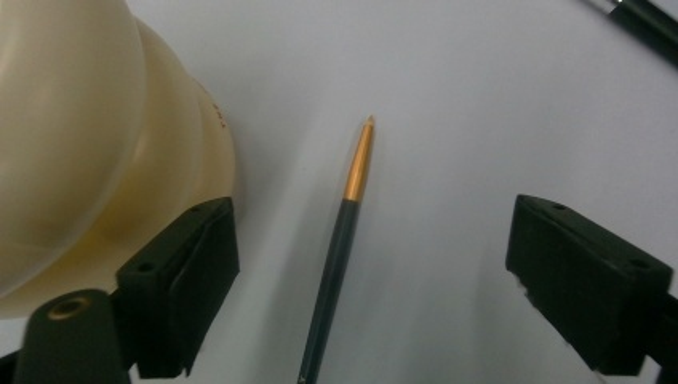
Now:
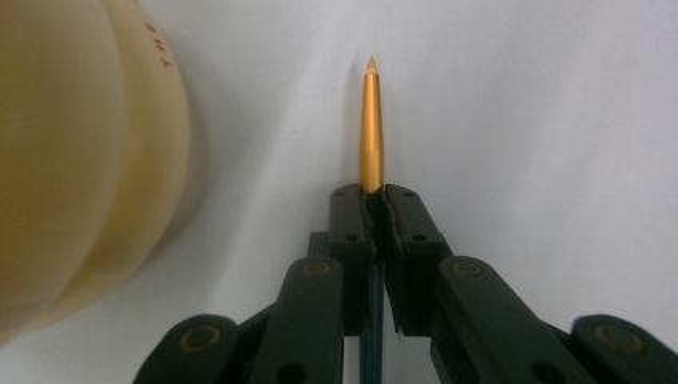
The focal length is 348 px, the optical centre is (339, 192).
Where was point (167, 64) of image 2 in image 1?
[223, 126]
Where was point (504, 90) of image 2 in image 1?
[453, 131]
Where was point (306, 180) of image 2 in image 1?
[313, 200]
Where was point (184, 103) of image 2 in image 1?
[232, 153]
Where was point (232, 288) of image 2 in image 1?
[261, 281]
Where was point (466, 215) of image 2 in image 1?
[434, 221]
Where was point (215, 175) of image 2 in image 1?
[250, 200]
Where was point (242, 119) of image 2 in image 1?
[269, 162]
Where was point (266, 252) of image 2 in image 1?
[285, 253]
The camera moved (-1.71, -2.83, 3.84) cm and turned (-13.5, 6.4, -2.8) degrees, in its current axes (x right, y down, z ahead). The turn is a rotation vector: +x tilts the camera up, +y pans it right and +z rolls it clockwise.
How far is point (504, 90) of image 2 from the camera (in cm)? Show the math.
Same point in image 1: (453, 131)
Lens distortion: small
With the camera's turn undone = (453, 131) rotated by (13.5, -6.4, 2.8) degrees = (422, 50)
Shift in x = 422 - 504 = -82 px
Pixels from centre = 422 - 339 = 83 px
Depth = (focal length · move right - pixels from centre · move ahead) / shift = (348 · (-1.71) - 83 · 3.84) / (-82) = (-595.08 - 318.72) / (-82) = -913.8 / (-82) = 11.1 cm
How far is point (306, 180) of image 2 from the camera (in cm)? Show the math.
Same point in image 1: (313, 200)
Lens distortion: small
With the camera's turn undone = (313, 200) rotated by (13.5, -6.4, 2.8) degrees = (274, 114)
Shift in y = 114 - 180 = -66 px
Pixels from centre = 114 - 192 = -78 px
Depth = (focal length · move down - pixels from centre · move ahead) / shift = (348 · (-2.83) - (-78) · 3.84) / (-66) = (-984.84 - (-299.52)) / (-66) = -685.32 / (-66) = 10.4 cm
